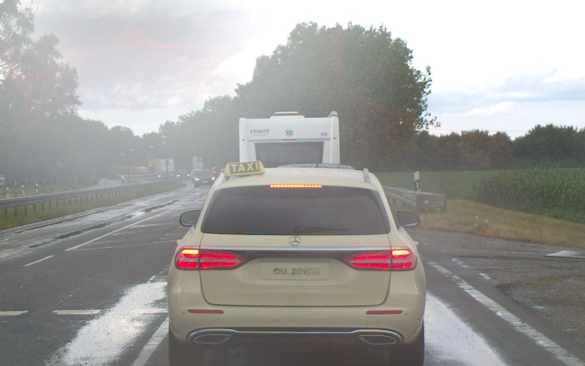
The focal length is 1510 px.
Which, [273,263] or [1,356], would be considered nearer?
[273,263]

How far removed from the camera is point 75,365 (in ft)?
36.2

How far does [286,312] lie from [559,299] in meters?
7.90

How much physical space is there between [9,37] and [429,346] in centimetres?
5382

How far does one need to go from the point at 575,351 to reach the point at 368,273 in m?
2.87

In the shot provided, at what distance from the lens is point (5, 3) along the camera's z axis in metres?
64.7

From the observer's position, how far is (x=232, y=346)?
9922 mm

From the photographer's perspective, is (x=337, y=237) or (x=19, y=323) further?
(x=19, y=323)

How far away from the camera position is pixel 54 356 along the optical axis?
1182cm

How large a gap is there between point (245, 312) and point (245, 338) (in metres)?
0.18

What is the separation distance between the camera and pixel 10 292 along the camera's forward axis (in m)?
18.4

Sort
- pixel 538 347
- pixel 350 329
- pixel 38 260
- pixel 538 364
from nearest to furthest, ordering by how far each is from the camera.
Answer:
pixel 350 329, pixel 538 364, pixel 538 347, pixel 38 260

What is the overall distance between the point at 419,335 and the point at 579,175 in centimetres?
5482

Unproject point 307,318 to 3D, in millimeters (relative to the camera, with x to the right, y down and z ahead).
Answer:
(99, 873, 9832)

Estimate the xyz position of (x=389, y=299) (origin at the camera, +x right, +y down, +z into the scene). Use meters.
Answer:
(0.64, 0.76, 9.96)

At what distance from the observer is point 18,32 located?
6225 cm

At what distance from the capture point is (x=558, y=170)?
2688 inches

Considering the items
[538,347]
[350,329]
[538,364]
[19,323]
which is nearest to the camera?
[350,329]

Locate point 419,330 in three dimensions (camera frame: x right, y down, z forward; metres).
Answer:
(0.84, 0.96, 9.94)

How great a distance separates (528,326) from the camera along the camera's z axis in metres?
13.7

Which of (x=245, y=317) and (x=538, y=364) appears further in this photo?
(x=538, y=364)

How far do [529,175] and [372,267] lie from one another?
62.8 meters

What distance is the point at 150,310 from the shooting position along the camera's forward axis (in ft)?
32.1
